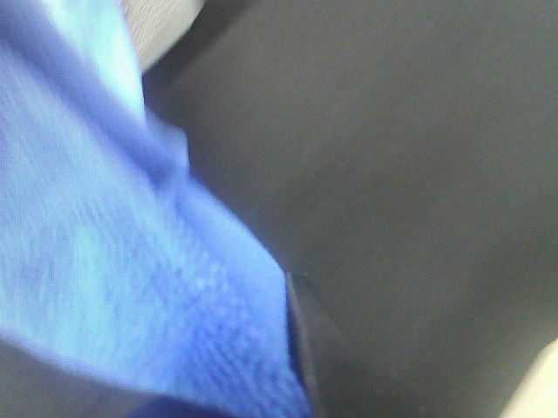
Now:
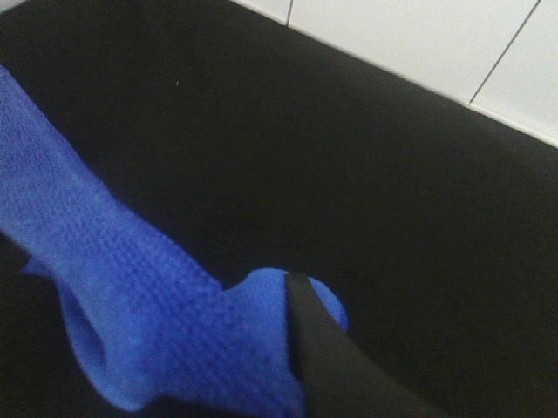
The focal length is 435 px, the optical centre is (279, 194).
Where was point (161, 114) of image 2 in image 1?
out of view
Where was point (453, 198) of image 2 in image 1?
out of view
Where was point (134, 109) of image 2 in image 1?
out of view
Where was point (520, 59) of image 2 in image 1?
out of view
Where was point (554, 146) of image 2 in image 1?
out of view
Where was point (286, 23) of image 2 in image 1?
out of view
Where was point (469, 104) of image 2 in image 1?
out of view
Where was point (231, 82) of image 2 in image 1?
out of view
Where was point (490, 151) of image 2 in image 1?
out of view
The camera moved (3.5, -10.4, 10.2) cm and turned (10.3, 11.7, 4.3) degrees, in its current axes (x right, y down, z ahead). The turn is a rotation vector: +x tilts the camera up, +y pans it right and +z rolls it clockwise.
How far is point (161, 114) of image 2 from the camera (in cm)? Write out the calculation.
In image 1: out of view, so can't triangulate
Depth ≈ 65.6 cm
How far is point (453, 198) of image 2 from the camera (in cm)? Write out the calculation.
In image 1: out of view, so can't triangulate
Depth ≈ 66.1 cm
